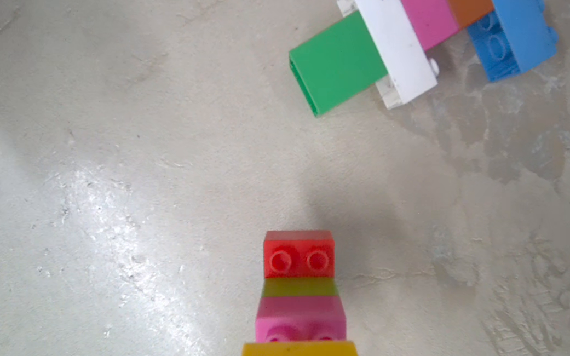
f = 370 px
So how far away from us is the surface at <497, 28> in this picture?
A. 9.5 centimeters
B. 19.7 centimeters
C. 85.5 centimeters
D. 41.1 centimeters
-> B
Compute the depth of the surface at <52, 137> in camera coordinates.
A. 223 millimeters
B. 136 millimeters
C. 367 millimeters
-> A
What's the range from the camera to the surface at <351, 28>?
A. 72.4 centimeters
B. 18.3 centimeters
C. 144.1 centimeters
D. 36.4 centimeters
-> B
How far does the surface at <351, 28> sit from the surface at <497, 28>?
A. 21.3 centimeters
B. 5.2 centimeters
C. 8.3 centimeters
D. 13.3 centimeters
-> C
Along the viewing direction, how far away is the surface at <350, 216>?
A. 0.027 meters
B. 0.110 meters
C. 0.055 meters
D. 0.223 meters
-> D
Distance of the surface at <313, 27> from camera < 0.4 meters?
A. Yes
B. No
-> A
